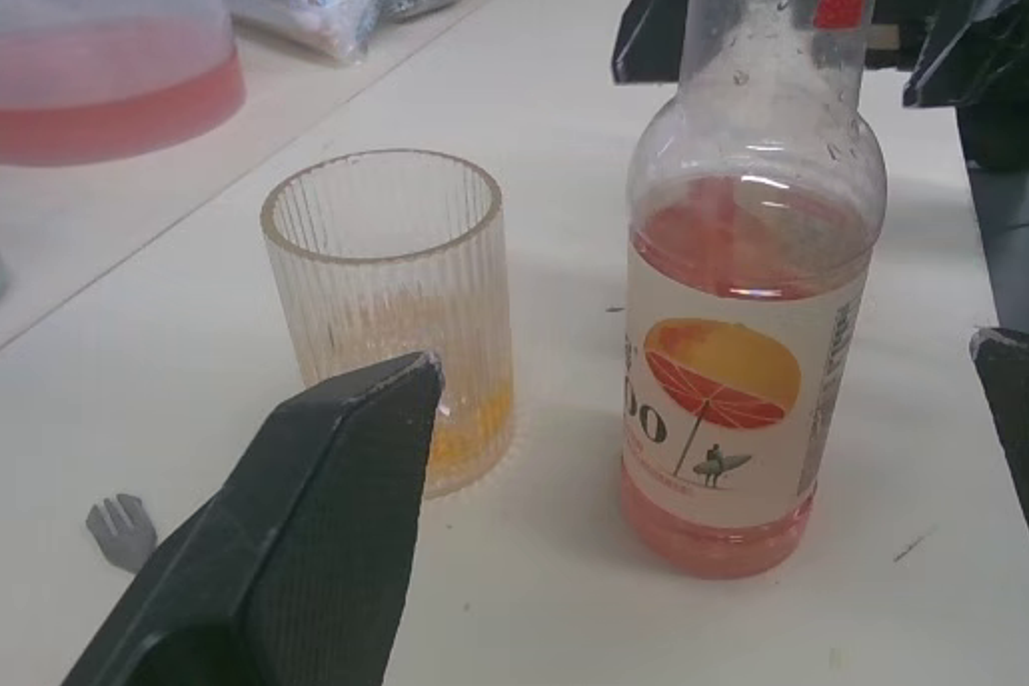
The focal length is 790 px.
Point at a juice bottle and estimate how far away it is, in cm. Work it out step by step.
Position in the image: (760, 171)
Edges: (628, 190), (883, 203)
Apparent span = √((883 − 628)² + (203 − 190)²) = 255 px
True span ≈ 5.9 cm
Depth = focal length × true span ÷ apparent span = 790 × 5.9 ÷ 255 = 18.3 cm
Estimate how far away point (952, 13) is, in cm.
18.4
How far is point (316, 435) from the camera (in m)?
0.070
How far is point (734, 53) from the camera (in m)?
0.167
